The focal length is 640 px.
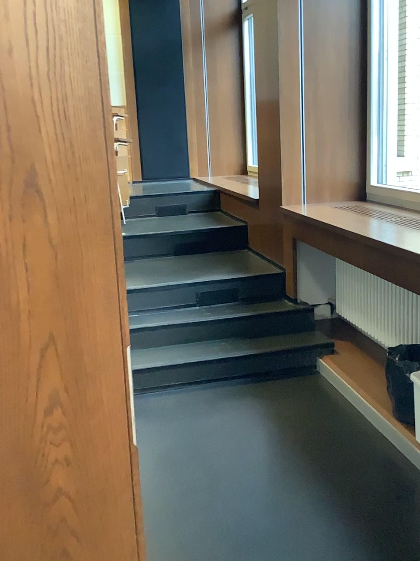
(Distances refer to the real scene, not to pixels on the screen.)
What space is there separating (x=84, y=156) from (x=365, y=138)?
3585 mm

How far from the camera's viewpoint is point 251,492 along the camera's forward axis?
274cm

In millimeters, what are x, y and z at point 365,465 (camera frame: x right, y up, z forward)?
(698, -823, 2901)

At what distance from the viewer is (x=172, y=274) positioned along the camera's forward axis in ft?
15.9

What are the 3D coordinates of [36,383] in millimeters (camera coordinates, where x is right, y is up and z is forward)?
(-335, -198, 1269)

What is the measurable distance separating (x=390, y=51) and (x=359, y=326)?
190cm

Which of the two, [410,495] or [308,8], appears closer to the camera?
[410,495]

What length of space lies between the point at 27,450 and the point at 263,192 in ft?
11.5

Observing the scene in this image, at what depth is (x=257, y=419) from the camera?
341cm

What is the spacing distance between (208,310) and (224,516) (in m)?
1.93

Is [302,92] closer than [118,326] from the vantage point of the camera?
No

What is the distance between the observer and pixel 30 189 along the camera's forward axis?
1182 millimetres

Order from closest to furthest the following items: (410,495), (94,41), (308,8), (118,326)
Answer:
1. (94,41)
2. (118,326)
3. (410,495)
4. (308,8)

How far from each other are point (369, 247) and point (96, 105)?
7.35ft

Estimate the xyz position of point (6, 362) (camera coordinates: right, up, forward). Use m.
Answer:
(-0.39, -0.15, 1.25)

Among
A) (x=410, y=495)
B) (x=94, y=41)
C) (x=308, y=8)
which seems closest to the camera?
(x=94, y=41)

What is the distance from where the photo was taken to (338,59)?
4294 mm

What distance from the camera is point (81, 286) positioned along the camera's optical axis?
4.09ft

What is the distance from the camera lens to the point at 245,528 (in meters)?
2.49

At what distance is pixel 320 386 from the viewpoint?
12.5 feet

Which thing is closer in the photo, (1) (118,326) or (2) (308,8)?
(1) (118,326)

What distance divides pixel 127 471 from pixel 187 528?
1.26 meters

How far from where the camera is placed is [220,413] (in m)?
3.49
